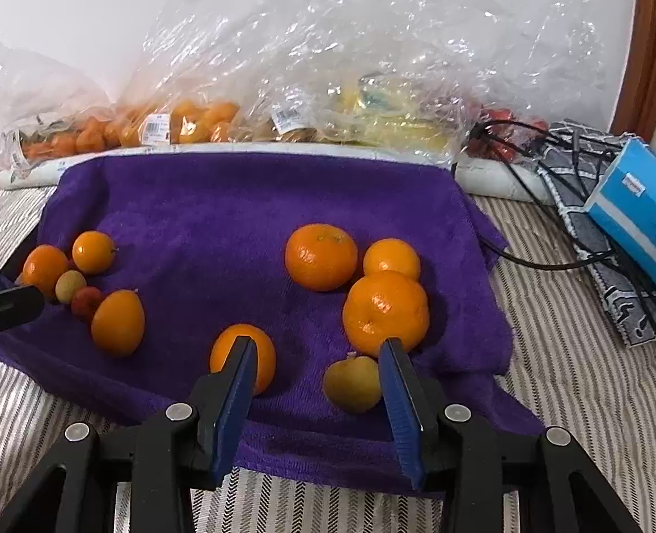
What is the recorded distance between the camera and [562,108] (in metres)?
0.36

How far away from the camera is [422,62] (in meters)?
0.28

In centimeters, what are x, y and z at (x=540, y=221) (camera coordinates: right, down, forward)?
(18.7, -3.8, 26.5)

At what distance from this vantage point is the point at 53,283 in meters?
0.19

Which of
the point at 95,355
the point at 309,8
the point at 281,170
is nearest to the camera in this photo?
the point at 95,355

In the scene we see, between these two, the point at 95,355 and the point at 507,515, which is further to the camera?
the point at 95,355

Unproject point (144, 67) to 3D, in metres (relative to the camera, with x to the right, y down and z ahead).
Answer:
(-0.216, -0.235, 0.323)

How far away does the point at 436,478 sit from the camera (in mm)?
66

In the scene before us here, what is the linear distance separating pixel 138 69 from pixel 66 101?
11.0 cm

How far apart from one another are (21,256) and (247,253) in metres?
0.20

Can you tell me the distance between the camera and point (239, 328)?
0.538 ft

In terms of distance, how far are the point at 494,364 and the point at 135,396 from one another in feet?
0.52

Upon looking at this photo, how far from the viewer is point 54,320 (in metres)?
0.19

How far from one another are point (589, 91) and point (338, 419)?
53.0 cm

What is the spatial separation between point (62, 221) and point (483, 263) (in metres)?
0.32

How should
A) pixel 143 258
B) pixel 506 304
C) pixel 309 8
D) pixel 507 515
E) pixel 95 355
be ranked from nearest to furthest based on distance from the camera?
pixel 507 515, pixel 95 355, pixel 506 304, pixel 143 258, pixel 309 8

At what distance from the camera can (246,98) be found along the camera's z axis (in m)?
0.34

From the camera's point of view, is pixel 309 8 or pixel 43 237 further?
pixel 309 8

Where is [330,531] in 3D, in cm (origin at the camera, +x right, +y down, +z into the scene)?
(0.2, 11.9, 12.3)

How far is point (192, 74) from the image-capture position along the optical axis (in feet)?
1.07

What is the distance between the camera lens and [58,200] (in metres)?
0.24

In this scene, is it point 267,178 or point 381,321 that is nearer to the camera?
point 381,321

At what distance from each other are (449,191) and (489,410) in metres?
0.16
